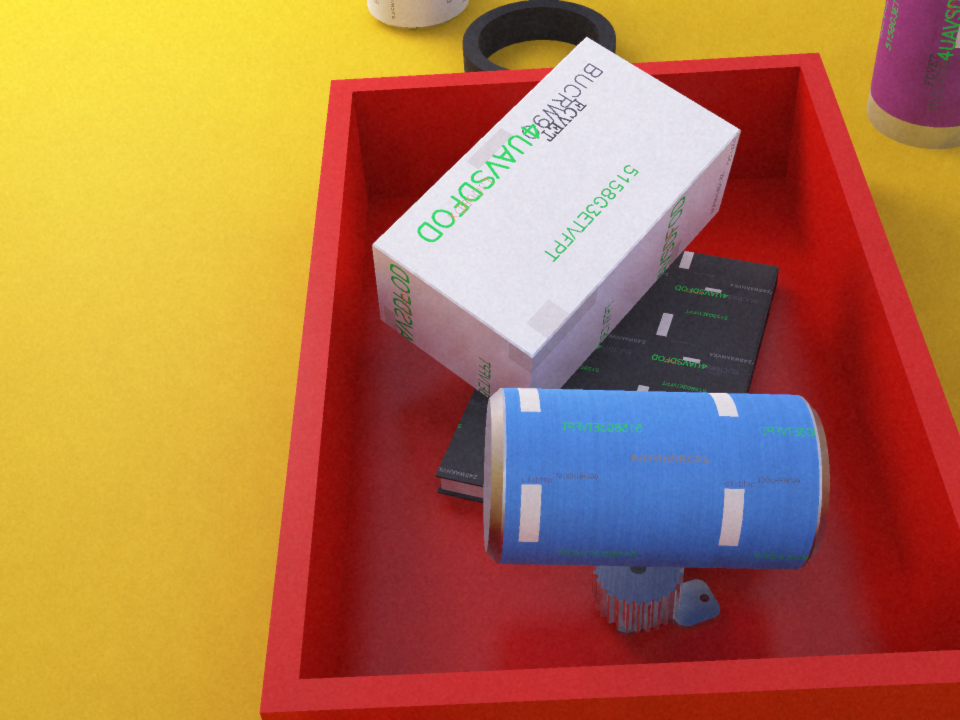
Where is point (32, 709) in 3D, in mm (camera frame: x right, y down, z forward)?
(-180, 140, 535)

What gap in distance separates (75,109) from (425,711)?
0.54 m

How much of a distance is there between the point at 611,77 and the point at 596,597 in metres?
0.24

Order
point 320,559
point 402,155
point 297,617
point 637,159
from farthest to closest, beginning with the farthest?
point 402,155 > point 637,159 > point 320,559 > point 297,617

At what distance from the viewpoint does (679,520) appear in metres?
0.47

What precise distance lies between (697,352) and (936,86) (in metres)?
0.23

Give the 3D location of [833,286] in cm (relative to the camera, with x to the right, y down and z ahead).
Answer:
(17.3, -3.6, 65.1)

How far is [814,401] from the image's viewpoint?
2.056 ft

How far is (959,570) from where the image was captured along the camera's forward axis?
0.48m

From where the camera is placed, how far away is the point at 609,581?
532 millimetres

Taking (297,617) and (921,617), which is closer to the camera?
(297,617)

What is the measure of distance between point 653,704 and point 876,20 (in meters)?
0.57

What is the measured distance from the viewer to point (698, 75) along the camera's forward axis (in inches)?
27.60

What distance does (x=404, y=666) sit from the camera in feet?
1.76

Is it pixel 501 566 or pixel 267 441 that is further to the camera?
pixel 267 441

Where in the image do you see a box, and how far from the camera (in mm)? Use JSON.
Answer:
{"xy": [554, 224], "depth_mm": 584}

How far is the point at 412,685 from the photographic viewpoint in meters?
0.45

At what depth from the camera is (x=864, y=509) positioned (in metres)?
0.58
